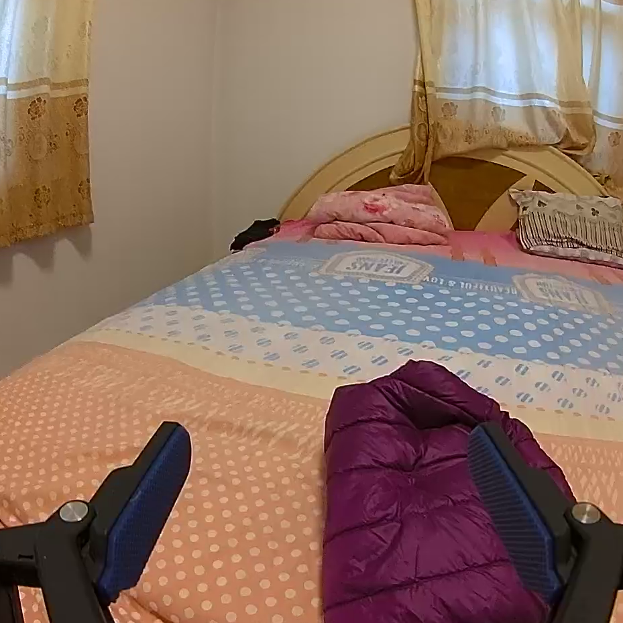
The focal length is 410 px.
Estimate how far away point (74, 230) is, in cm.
147.9
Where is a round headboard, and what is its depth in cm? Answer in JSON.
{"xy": [474, 184], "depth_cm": 183.9}
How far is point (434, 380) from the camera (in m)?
0.409
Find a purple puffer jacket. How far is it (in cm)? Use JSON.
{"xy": [418, 571], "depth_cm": 25.1}
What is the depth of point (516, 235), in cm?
178.4
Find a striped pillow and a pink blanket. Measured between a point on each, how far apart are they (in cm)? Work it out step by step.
Striped pillow: pixel (556, 226), depth ≈ 156.6 cm
Pink blanket: pixel (403, 214), depth ≈ 159.0 cm
Offset in the image plane ≈ 69.4 cm
Depth offset = 159.0 − 156.6 = 2.4 cm
Total distance = √(offset in the image plane² + depth offset²) = √(69.4² + 2.4²) = 69.4 cm
